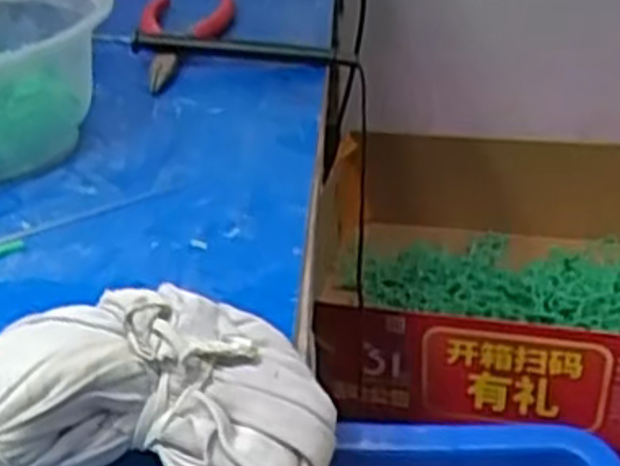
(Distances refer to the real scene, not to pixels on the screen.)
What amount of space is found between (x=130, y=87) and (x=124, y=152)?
7.7 centimetres

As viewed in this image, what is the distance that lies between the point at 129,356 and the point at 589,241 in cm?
68.2

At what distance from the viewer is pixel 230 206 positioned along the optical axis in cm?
37.3

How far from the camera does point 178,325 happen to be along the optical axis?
0.240m

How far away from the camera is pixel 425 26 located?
94.4 centimetres

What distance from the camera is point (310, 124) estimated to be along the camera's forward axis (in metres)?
0.435

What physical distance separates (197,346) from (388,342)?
1.374 ft

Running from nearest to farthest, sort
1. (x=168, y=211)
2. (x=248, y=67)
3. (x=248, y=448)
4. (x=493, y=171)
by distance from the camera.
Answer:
1. (x=248, y=448)
2. (x=168, y=211)
3. (x=248, y=67)
4. (x=493, y=171)

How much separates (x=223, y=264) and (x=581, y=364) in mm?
352

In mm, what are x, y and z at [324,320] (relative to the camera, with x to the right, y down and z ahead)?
(9, 57, 644)

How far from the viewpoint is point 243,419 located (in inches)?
9.39

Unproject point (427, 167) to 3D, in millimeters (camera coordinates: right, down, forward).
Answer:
(98, -55, 838)

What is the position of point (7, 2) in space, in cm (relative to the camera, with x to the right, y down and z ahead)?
(-14.1, -10.7, 45.6)

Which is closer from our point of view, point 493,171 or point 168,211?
point 168,211

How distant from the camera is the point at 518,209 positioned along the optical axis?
33.95 inches

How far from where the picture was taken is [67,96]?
0.400 metres

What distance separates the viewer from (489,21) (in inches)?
35.96

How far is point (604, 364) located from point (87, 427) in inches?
17.68

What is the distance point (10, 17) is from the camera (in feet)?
1.510

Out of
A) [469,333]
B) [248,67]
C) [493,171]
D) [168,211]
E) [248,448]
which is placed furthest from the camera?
[493,171]

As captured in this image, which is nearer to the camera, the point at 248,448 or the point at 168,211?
the point at 248,448

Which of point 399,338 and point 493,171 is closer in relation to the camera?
point 399,338
